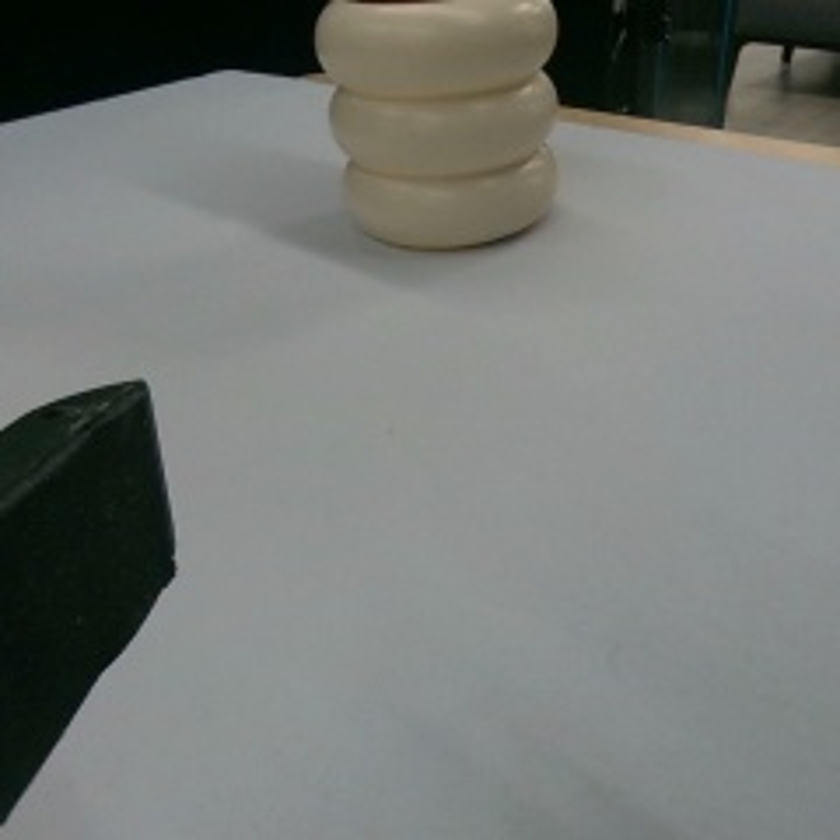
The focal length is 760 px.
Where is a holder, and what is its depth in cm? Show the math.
Position in the image: (446, 120)
Edge pixels: (330, 124), (551, 124)
Apparent span = 551 - 330 = 221 px
Physical span ~ 9.6 cm
Distance = focal length * physical span / apparent span = 760 * 9.6 / 221 = 33.0 cm
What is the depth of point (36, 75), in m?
0.751
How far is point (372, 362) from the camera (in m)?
0.271
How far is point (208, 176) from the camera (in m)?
0.453
